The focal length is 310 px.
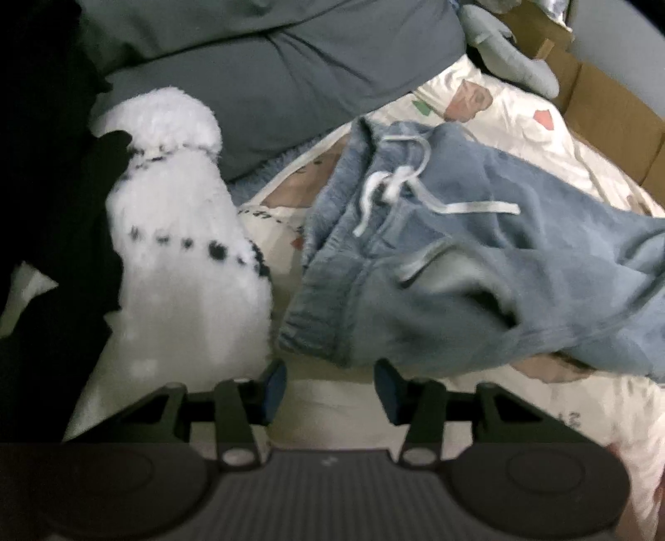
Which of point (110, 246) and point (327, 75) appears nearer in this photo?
point (110, 246)

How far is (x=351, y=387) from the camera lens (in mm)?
265

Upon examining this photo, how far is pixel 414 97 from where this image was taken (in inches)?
19.66

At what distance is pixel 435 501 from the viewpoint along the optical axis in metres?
0.04

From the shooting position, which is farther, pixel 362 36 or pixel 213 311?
pixel 362 36

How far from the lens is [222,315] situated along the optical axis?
17.0 centimetres

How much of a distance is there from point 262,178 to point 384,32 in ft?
1.07

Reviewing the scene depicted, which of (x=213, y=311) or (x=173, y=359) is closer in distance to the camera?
(x=173, y=359)

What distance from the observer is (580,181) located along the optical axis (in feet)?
1.37

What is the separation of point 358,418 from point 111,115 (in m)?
0.34

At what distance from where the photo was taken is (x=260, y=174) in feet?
1.36

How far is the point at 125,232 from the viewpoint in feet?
0.46

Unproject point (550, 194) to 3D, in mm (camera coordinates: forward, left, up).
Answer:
(383, -352, 159)

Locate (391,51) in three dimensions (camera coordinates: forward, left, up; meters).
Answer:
(0.394, -0.102, 0.410)

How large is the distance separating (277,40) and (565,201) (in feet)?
1.65

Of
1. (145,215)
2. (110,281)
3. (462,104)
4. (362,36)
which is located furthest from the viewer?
(462,104)

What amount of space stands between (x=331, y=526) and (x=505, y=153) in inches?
21.58

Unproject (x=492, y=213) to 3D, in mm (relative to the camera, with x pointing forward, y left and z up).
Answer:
(322, -193, 95)

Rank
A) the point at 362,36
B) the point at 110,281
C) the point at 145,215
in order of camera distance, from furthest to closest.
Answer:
the point at 362,36 → the point at 145,215 → the point at 110,281

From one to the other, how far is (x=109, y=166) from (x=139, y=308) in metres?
0.10

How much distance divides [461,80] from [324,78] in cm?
32.5

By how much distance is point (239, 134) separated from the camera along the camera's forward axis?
36.0 centimetres

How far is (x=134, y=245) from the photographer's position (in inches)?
5.50
